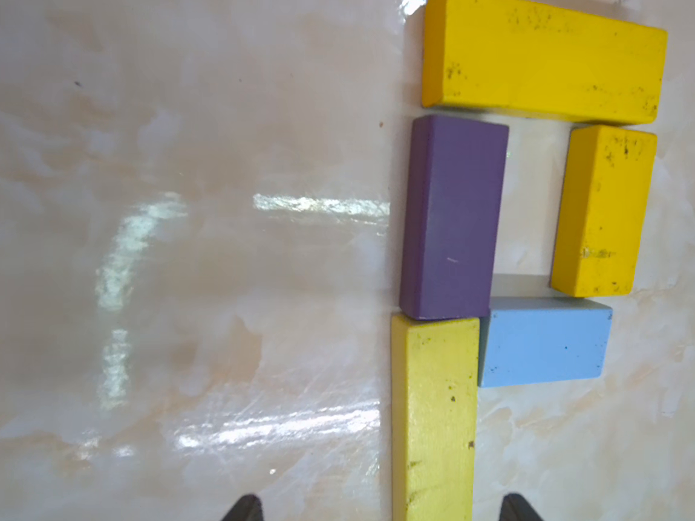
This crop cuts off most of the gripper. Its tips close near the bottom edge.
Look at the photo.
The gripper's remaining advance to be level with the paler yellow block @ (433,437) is 1.8 inches.
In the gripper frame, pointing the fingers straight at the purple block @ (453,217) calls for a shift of 0.9 inches to the right and 1.9 inches up.
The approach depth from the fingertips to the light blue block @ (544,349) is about 2.6 inches.
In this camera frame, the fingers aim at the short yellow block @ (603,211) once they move up.
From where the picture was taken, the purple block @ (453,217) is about 5.1 inches away.
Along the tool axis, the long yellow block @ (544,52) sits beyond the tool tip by 3.3 inches.
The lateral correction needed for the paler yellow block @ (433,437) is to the right.
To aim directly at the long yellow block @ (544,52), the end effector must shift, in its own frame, up.
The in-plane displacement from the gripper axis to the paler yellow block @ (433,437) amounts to 0.7 inches to the right and 0.9 inches down.
